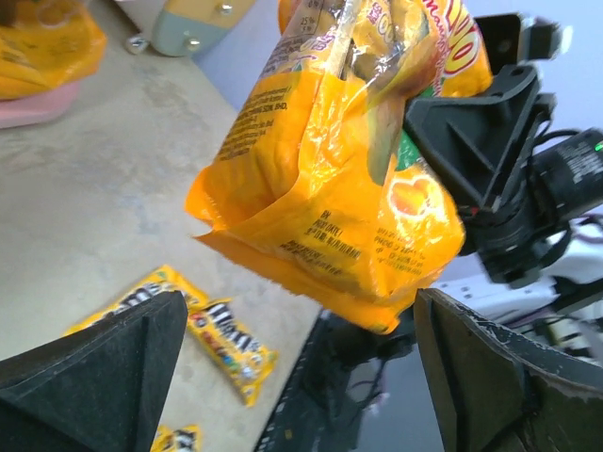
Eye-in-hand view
Would a sideways shift to the camera's left take the gripper away from or toward the packet near (241, 357)?

toward

Measuring the packet near (241, 357)'s sideways offset from the gripper along the camera's right-to-left axis, is it positive or negative?

positive

Hooking the bag near (3, 49) and towing it leftward across the picture would take it which way, toward the centre or away from the centre?

away from the centre

